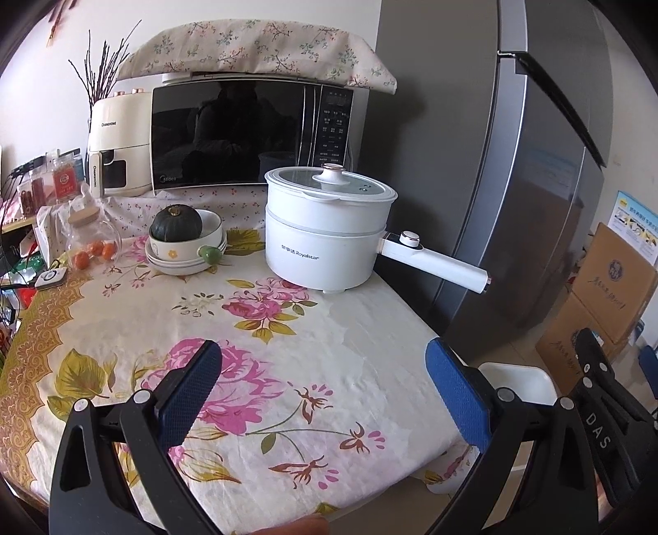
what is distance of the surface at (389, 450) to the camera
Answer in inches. 8.6
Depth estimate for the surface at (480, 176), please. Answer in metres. 0.388
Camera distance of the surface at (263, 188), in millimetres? 595
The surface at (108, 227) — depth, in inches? 18.9
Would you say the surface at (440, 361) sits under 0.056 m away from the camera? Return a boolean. False
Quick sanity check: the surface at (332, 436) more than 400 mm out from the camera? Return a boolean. False
